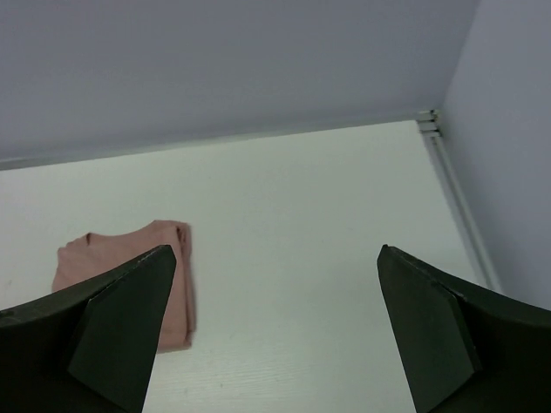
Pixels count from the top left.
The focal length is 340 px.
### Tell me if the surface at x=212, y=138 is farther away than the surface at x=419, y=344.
Yes

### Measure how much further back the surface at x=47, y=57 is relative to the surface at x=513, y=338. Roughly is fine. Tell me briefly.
53 cm farther.

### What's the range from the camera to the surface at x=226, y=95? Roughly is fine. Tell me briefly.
69 cm.

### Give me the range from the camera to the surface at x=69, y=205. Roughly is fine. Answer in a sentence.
It's about 71 cm away.

